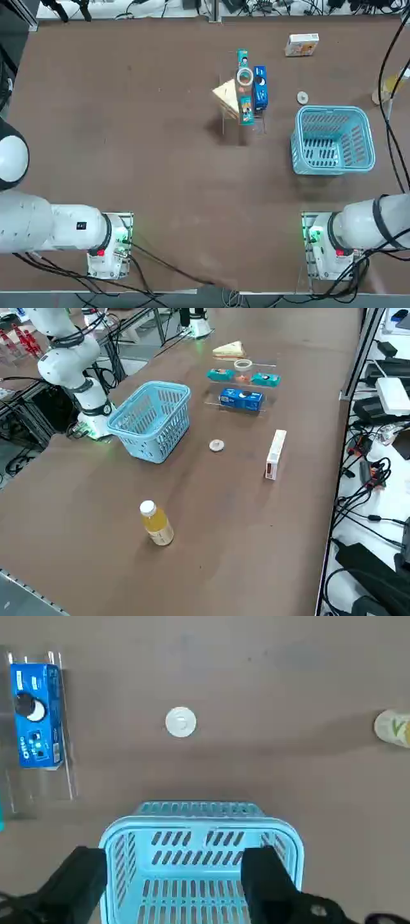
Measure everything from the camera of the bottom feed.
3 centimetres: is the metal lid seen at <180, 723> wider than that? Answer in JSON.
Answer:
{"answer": true}
